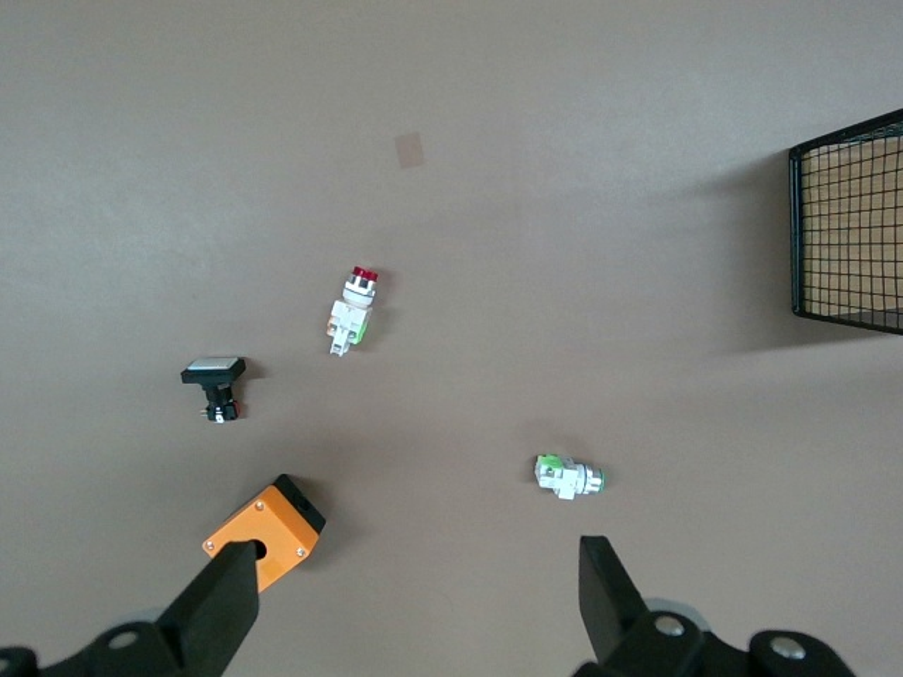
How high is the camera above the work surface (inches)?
20.9 inches
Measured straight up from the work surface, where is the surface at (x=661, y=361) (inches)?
0.0 inches
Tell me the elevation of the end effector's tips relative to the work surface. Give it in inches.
15.0 inches
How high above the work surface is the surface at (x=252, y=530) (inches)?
2.8 inches
